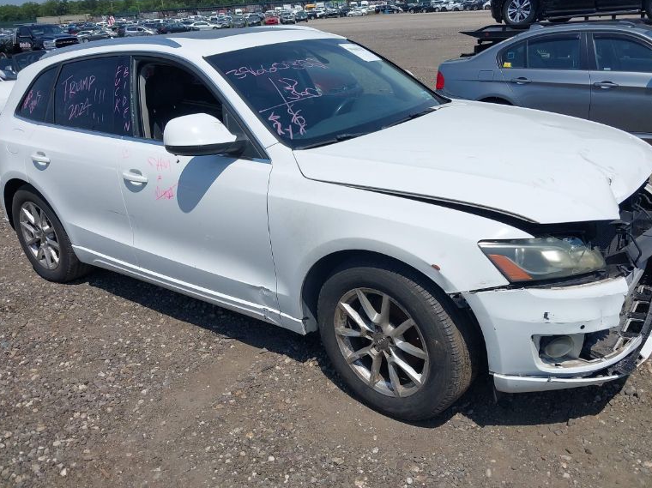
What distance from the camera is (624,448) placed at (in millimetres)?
2850

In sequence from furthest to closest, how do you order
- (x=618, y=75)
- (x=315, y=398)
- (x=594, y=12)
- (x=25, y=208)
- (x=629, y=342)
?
(x=594, y=12) > (x=618, y=75) > (x=25, y=208) > (x=315, y=398) > (x=629, y=342)

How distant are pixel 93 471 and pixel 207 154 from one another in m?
1.63

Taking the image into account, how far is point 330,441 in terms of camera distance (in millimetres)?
3086

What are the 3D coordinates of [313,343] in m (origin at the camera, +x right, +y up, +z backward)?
(-0.08, -0.62, -3.93)

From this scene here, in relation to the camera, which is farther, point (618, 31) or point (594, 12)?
point (594, 12)

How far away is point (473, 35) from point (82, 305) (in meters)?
6.58

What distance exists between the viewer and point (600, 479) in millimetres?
2687

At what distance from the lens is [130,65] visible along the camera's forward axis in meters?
4.00

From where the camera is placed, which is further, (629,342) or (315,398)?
(315,398)

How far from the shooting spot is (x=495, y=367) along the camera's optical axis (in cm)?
272

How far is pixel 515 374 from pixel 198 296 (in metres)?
1.97

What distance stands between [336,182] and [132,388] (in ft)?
5.83

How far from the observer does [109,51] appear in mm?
4174

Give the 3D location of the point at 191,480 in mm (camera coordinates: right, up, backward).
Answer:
(-619, -1092, -2933)

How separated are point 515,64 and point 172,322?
546 centimetres

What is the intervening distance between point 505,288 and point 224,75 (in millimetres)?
1957

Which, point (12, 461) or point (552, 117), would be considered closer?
point (12, 461)

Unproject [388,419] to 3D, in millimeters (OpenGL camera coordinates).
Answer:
(315, -890, -3194)

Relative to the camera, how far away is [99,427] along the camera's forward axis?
133 inches

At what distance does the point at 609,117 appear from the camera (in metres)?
7.14

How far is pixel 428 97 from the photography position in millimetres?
4230

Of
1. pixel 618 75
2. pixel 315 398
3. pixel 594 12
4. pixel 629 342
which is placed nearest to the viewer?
pixel 629 342
